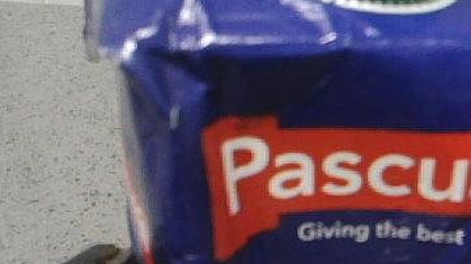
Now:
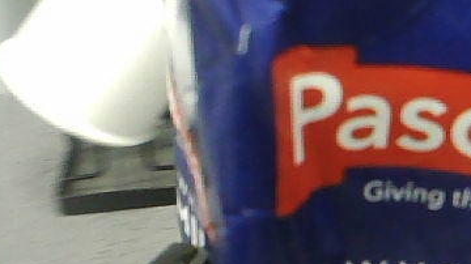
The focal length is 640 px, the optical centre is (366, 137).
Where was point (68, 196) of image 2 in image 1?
hidden
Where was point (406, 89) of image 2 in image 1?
moved
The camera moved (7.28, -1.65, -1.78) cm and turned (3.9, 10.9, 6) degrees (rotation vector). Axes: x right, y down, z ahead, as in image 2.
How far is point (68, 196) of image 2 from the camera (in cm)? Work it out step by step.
Match in image 1: hidden, so can't triangulate
Depth ≈ 40.9 cm
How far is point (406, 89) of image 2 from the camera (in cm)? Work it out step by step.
Match in image 1: it moved, so can't triangulate
Depth ≈ 6.7 cm
